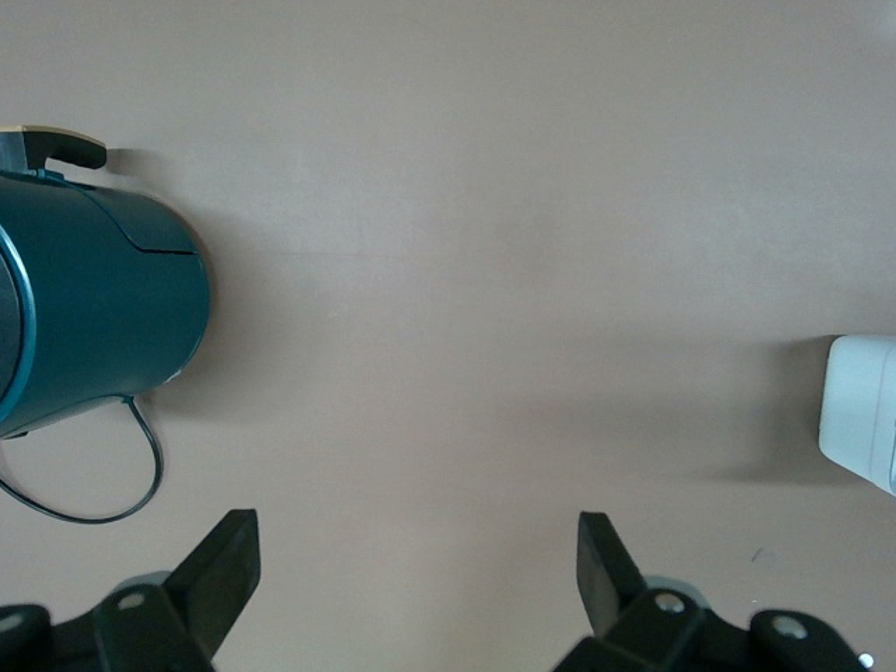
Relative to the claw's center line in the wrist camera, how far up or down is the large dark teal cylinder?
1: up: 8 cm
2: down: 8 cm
1

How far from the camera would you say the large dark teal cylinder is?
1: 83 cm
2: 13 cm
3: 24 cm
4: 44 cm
4

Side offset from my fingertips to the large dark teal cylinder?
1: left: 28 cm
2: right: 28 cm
1

